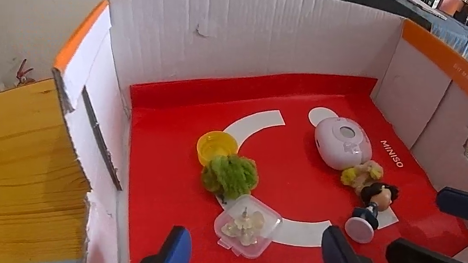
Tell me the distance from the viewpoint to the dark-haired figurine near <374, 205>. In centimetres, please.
17.4 centimetres

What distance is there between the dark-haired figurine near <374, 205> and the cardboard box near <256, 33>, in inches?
6.5 inches

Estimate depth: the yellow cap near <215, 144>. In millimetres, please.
198 millimetres

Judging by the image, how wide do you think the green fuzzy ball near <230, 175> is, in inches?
1.4 inches

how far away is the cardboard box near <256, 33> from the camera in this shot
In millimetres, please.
211 millimetres

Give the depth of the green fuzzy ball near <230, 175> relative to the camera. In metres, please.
0.168 metres

